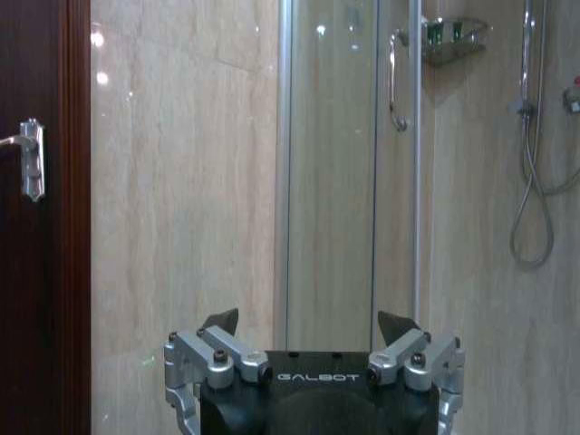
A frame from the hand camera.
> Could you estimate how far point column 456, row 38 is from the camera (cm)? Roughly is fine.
Point column 456, row 38 sits about 125 cm away.
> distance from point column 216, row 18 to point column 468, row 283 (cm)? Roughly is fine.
About 122 cm.
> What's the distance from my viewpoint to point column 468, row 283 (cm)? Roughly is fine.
Somewhere near 123 cm.
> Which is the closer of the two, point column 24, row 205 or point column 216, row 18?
Point column 24, row 205 sits closer.
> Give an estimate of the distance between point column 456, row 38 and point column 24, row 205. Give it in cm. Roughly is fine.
~155 cm
